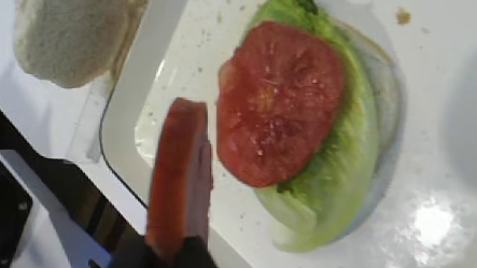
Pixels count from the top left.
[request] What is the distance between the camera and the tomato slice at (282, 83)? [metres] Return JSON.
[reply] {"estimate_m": 0.251}
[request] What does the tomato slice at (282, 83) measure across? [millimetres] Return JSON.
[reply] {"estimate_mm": 65}
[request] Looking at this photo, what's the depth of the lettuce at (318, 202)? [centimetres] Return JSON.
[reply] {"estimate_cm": 25.6}
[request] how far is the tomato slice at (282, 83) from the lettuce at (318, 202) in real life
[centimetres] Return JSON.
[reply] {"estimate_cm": 6.1}
